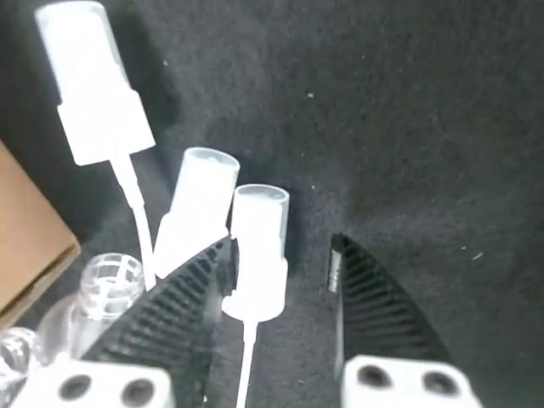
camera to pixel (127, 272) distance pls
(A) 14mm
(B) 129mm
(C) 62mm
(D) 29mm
(B) 129mm
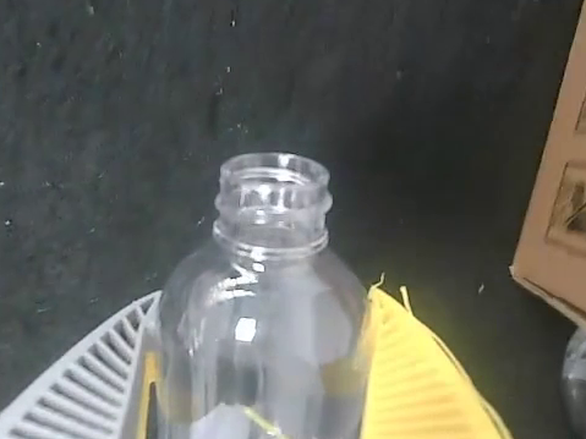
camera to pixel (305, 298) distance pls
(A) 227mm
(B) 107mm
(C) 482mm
(B) 107mm
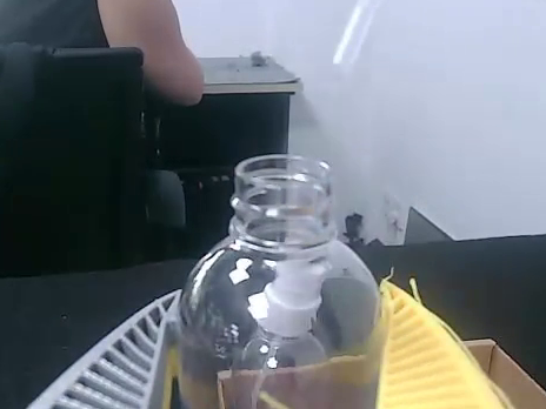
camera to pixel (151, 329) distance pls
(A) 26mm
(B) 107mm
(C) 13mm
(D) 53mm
(B) 107mm
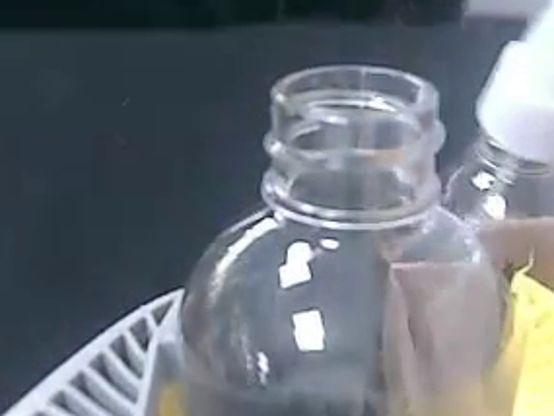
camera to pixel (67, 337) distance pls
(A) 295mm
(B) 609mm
(A) 295mm
